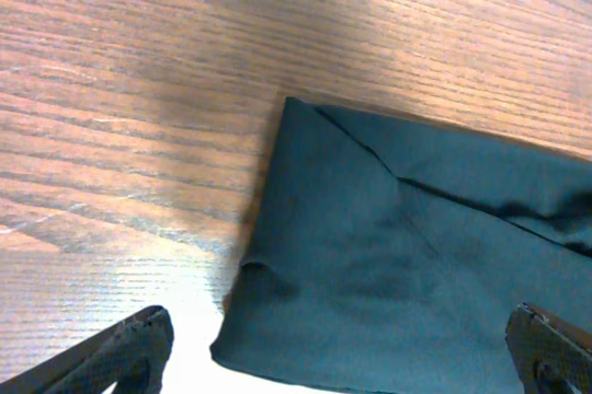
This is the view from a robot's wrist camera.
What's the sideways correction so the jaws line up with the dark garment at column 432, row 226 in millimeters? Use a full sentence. With respect to the gripper tips, the lateral displacement of the dark garment at column 432, row 226 is 59 mm right.
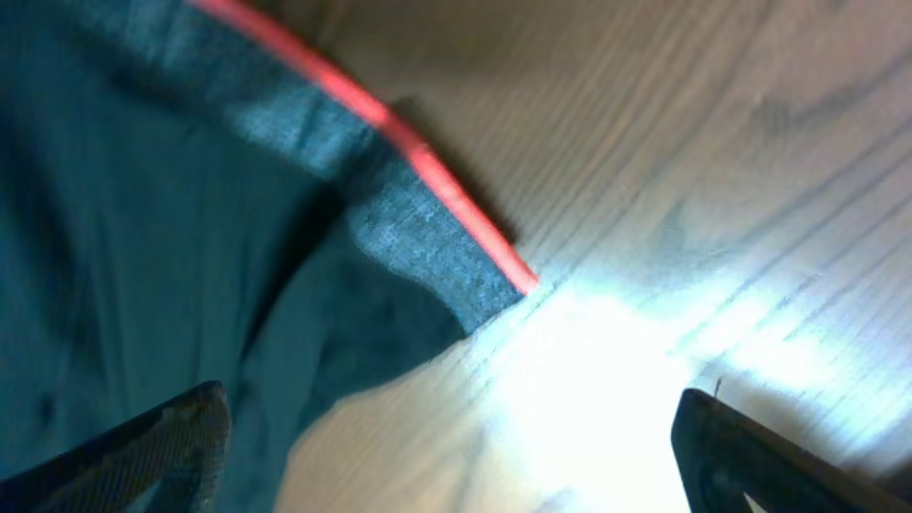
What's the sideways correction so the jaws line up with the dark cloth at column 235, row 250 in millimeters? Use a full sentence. With respect to the gripper tips, the lateral displacement of the dark cloth at column 235, row 250 is 118 mm left.
